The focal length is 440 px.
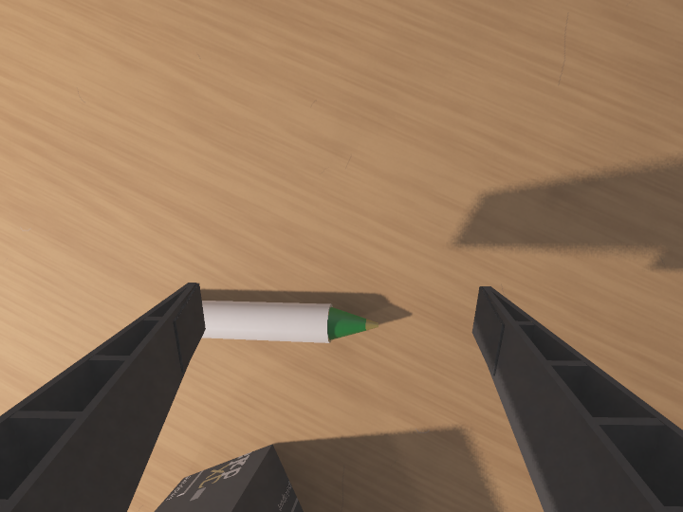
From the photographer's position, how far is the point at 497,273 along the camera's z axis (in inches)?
6.91

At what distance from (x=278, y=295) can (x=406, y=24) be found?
0.121m

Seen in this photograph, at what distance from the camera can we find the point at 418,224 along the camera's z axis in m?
0.178

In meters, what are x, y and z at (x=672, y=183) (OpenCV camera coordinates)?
(0.122, -0.027, 0.164)

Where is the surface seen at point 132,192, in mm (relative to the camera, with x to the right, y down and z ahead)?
(-92, -28, 196)

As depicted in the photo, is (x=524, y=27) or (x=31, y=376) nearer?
(x=524, y=27)

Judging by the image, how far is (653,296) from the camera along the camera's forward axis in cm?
16.8

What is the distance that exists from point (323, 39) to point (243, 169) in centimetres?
6.2

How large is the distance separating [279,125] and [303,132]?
1.0 centimetres

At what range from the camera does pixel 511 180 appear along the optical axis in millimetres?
172

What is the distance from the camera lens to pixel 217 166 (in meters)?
0.189

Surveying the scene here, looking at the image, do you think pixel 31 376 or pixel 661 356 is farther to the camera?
pixel 31 376

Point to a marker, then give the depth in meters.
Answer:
[280, 321], 0.174 meters

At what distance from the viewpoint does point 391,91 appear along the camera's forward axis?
176 mm

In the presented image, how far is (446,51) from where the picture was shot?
6.76 inches

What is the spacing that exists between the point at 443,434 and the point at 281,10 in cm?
18.6

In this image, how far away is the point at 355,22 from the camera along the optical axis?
0.577ft
